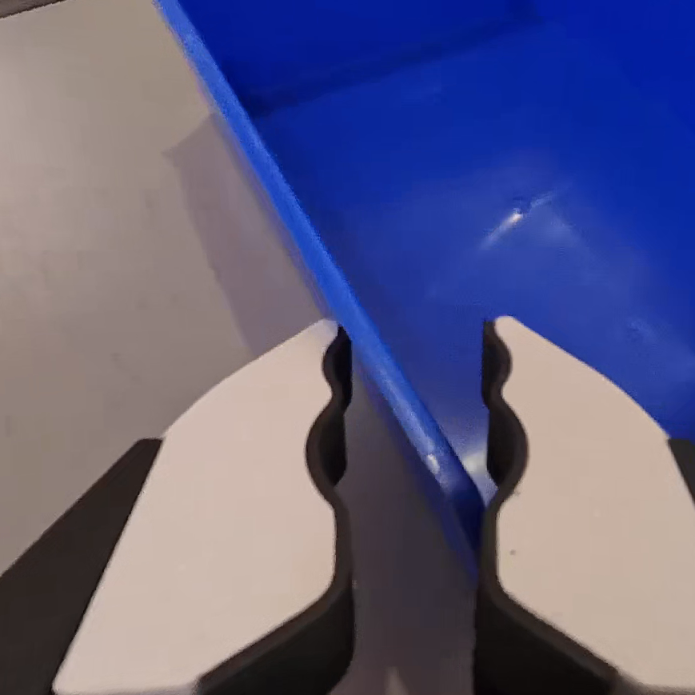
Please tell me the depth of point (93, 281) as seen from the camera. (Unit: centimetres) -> 27.3
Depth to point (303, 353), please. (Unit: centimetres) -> 11.4
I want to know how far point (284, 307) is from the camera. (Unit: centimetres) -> 25.3
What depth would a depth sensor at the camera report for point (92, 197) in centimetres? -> 30.3
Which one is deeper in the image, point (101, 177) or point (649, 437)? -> point (101, 177)
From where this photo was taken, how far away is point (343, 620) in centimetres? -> 7.3
